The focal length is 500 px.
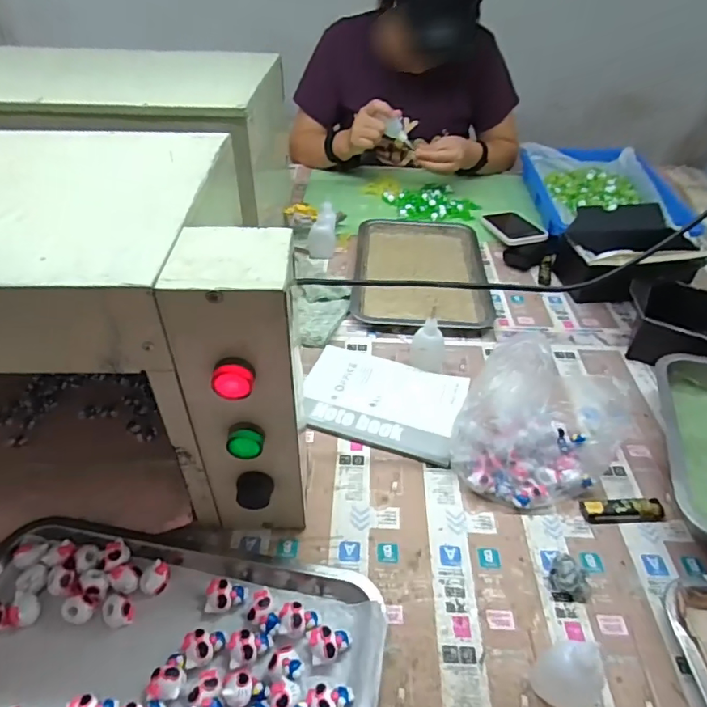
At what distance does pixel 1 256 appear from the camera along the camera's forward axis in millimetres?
328

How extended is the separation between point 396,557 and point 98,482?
0.308 m

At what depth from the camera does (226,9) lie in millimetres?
2017

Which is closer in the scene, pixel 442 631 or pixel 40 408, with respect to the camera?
pixel 442 631

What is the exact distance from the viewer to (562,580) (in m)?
0.449

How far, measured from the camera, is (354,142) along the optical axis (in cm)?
95.5

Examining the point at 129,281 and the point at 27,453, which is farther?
the point at 27,453

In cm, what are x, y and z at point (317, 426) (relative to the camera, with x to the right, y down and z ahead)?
(-4.2, 8.5, 58.5)

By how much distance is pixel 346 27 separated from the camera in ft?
3.204

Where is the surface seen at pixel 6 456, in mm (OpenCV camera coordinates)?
(-365, 109, 531)

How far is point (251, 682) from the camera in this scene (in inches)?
14.83

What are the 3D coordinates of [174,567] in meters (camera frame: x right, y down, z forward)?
(-0.160, 0.191, 0.452)

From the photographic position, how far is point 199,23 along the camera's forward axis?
2008mm

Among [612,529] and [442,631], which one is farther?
[612,529]

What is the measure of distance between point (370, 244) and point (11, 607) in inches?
26.95

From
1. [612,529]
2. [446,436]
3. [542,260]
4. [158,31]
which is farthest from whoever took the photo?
[158,31]

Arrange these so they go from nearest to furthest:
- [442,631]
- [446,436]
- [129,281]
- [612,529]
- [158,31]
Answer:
1. [129,281]
2. [442,631]
3. [612,529]
4. [446,436]
5. [158,31]

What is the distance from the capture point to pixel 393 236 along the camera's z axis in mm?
899

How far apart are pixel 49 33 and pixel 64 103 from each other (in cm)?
164.2

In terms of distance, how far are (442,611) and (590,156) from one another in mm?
967

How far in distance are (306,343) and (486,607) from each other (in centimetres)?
38.9

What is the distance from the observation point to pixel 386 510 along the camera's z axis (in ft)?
1.669

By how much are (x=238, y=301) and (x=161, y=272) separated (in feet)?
0.174
